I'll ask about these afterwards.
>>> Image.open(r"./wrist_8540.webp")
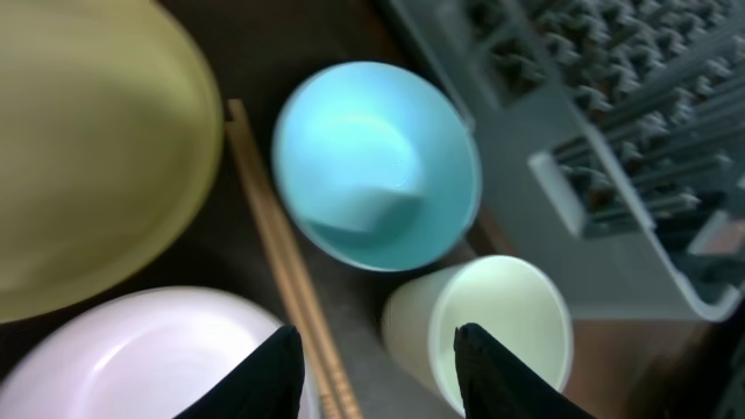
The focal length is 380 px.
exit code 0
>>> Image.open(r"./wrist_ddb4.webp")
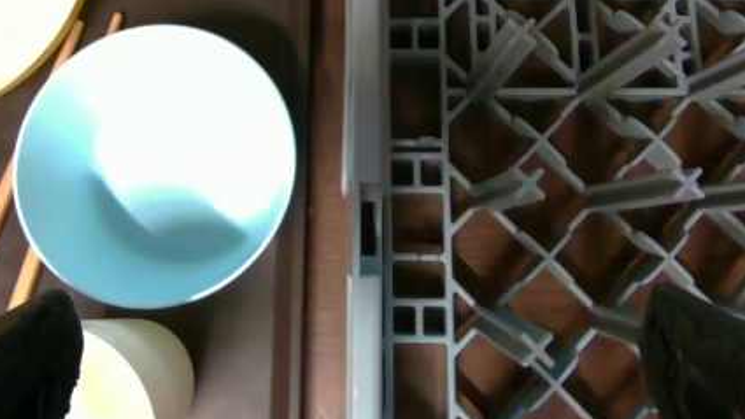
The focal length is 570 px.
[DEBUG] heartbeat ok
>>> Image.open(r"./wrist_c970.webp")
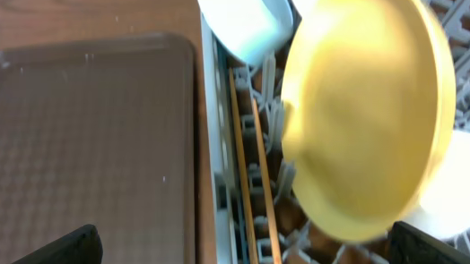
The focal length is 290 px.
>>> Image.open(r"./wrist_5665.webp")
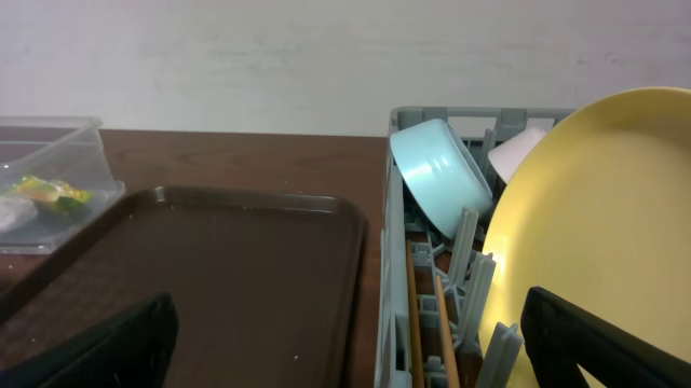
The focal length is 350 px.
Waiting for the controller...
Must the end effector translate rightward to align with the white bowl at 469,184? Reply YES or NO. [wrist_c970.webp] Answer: YES
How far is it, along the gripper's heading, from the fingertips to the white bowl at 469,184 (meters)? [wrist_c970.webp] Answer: 0.080 metres
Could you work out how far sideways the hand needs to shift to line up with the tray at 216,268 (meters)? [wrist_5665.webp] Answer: 0.123 metres left
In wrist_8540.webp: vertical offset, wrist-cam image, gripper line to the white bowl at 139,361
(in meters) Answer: 0.073 metres down
